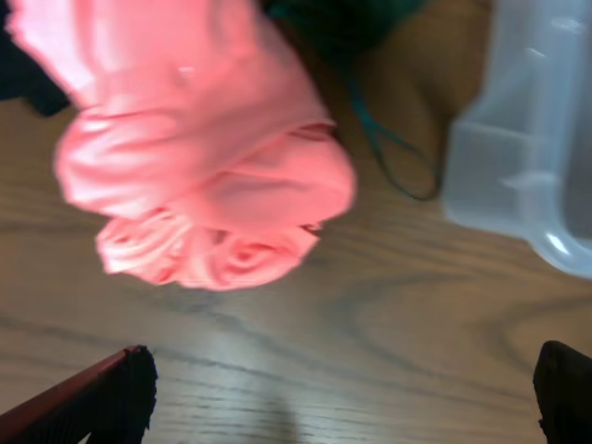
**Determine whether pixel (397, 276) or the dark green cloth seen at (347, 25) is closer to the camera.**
That's the dark green cloth seen at (347, 25).

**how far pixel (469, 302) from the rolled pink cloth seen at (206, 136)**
About 0.203 m, straight-line.

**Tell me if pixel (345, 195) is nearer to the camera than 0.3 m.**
yes

